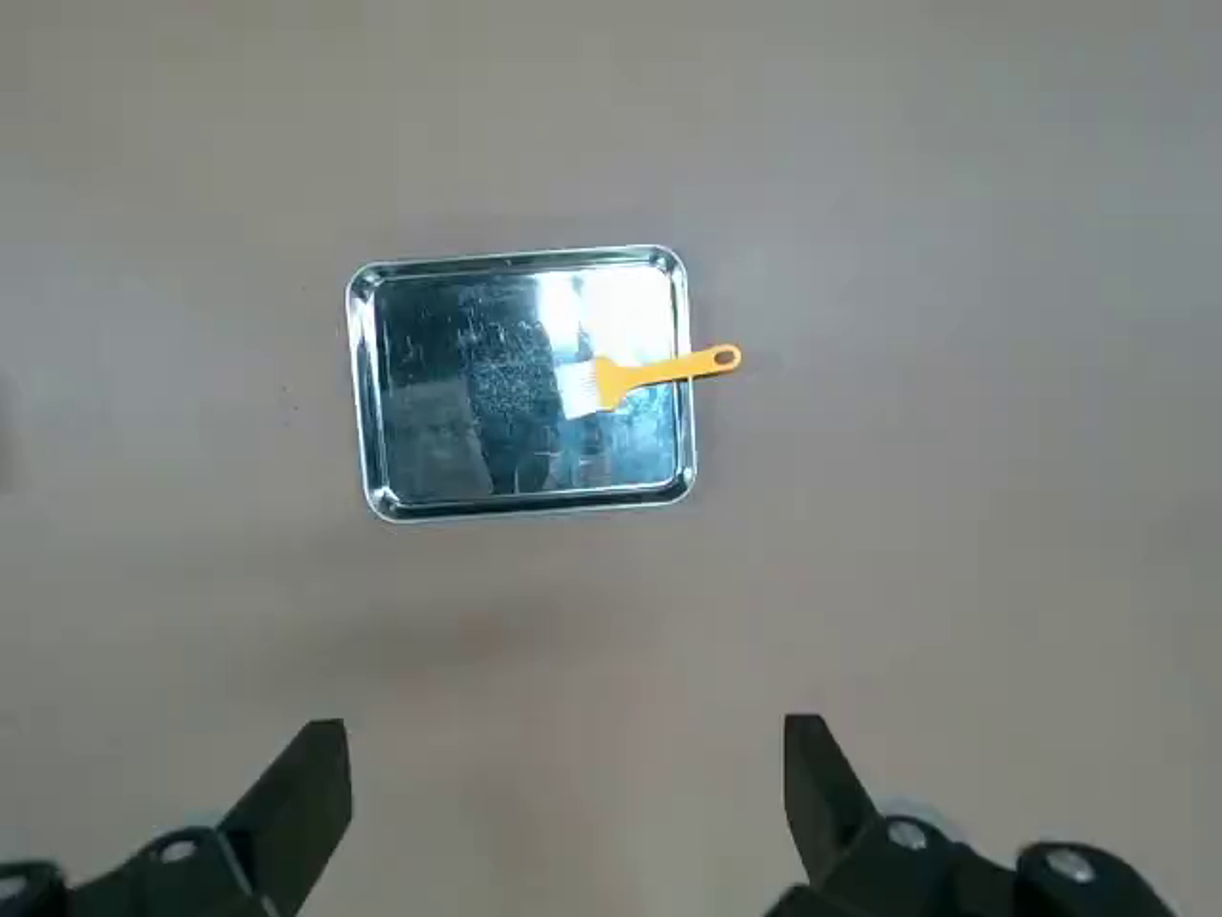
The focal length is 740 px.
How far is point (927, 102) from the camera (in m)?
0.58
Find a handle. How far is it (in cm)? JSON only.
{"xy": [722, 358], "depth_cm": 58.3}
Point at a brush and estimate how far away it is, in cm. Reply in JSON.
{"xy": [592, 386], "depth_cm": 59.8}
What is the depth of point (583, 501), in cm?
60.3
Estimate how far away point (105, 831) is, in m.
0.63
